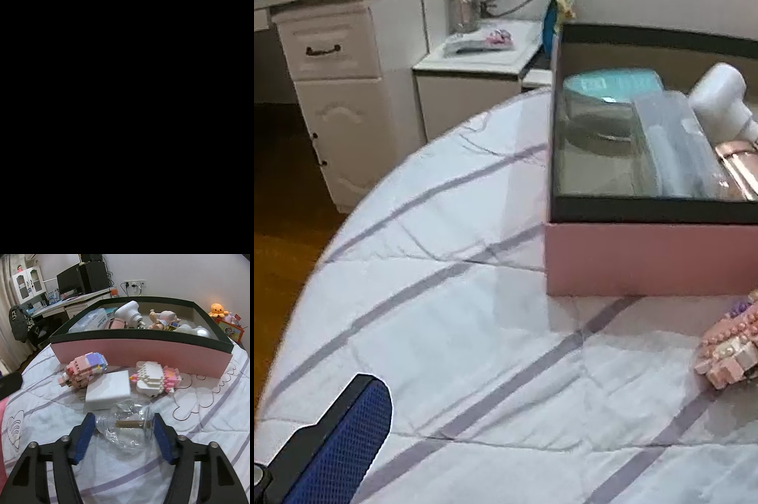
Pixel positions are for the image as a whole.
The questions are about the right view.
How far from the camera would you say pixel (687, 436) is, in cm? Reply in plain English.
As far as I can tell, pixel (687, 436) is 16.0 cm from the camera.
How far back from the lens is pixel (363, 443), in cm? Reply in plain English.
Relative to the camera, pixel (363, 443) sits at a depth of 9.5 cm.
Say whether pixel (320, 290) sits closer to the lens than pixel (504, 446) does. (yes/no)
no
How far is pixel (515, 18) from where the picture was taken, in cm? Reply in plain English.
In camera coordinates, pixel (515, 18) has a depth of 131.3 cm.
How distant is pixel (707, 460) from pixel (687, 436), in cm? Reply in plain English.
The real-world distance between pixel (687, 436) and pixel (707, 460) is approximately 1.3 cm.
